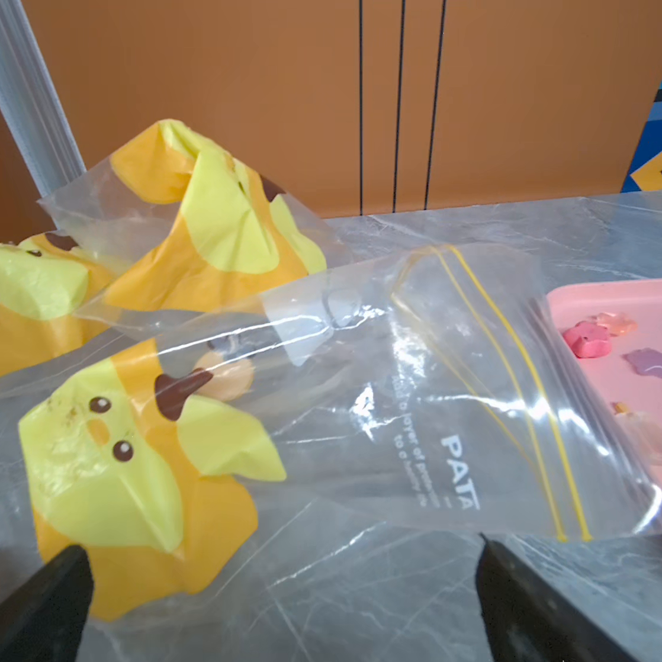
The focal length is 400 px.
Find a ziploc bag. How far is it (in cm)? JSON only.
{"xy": [386, 388], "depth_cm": 12.5}
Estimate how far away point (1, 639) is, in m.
0.07
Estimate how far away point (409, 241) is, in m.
0.37
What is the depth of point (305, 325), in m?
0.15
